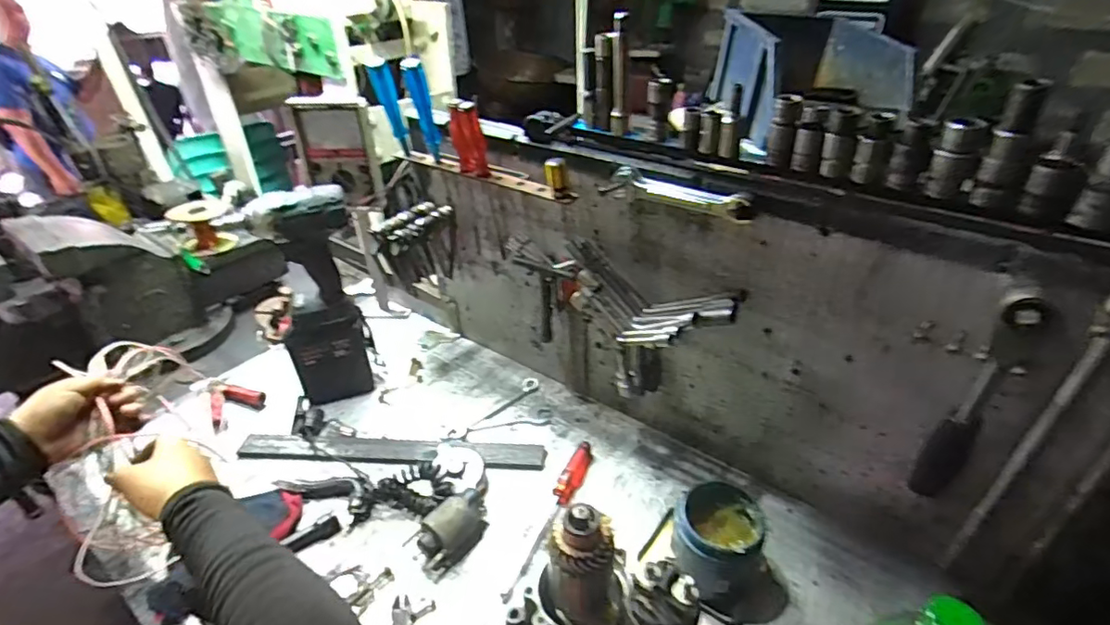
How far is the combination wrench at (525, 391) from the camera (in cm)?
86.6
